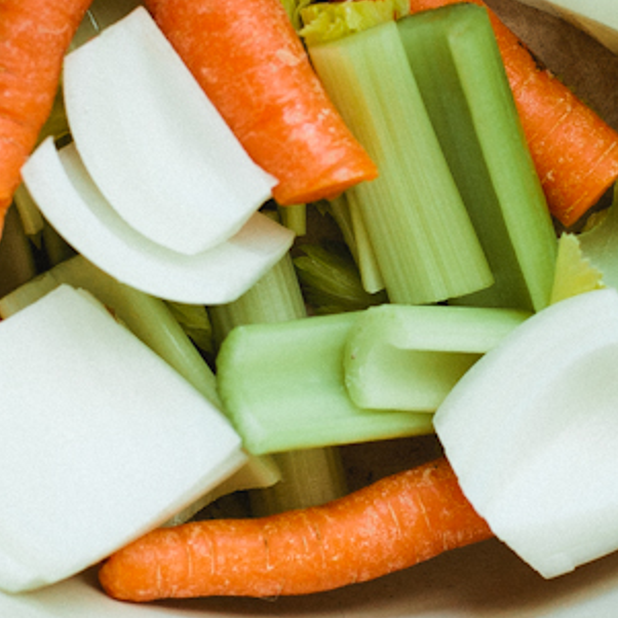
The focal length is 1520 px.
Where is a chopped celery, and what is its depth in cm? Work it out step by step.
Location: (483, 152)
Edge pixels: (438, 9), (536, 309)
Apparent size = √((536 − 438)² + (309 − 9)²) = 316 px
Physical size ≈ 6.6 cm
Depth = focal length × physical size / apparent size = 1520 × 6.6 / 316 = 31.7 cm
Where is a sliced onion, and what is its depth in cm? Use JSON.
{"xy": [52, 440], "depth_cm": 30.3}
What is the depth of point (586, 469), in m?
0.309
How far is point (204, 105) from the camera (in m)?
0.316
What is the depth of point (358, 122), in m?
0.324
